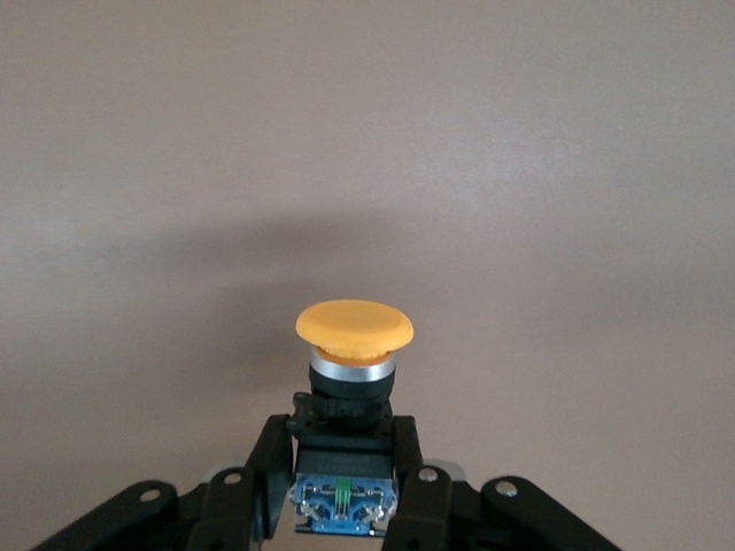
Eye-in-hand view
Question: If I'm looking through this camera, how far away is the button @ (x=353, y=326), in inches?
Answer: About 5.7 inches.

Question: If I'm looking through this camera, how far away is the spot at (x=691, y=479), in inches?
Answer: About 14.2 inches.

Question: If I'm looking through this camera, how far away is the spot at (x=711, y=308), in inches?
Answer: About 13.2 inches.

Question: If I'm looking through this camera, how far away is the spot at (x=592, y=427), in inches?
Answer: About 14.0 inches.

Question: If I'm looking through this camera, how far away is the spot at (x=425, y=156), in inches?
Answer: About 12.7 inches.

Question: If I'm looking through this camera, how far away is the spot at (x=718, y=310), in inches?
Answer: About 13.2 inches.

